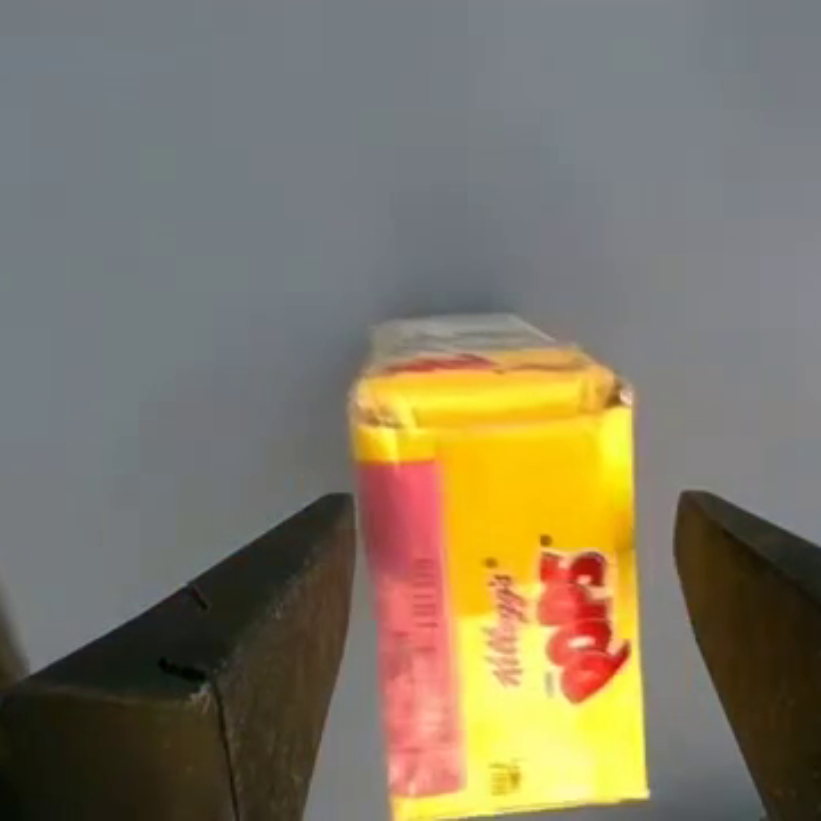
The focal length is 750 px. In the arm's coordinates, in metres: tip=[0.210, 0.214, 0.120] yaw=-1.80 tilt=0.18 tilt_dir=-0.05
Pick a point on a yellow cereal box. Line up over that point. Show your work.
Yellow cereal box: at (491, 411)
Going straight down, the gripper lands at: (534, 528)
Gap right in the picture ~ -0.006 m
Gap up in the picture ~ 0.018 m
Picture right, in the arm's axes = (cos(yaw), sin(yaw)) = (cos(-1.80), sin(-1.80)) = (-0.227, -0.974)
Picture up, in the arm's axes = (-sin(yaw), cos(yaw)) = (0.974, -0.227)
Move = gap right * picture right + gap up * picture up = -0.006 * (-0.227, -0.974) + 0.018 * (0.974, -0.227) = (0.019, 0.002) m
Target = tip + move = (0.210, 0.214) + (0.019, 0.002) = (0.229, 0.216) m
Distance to move = sqrt(0.019**2 + 0.002**2) = 0.019 m
Already lined up (within 0.02 m)? 0.019 < 0.02, so yes
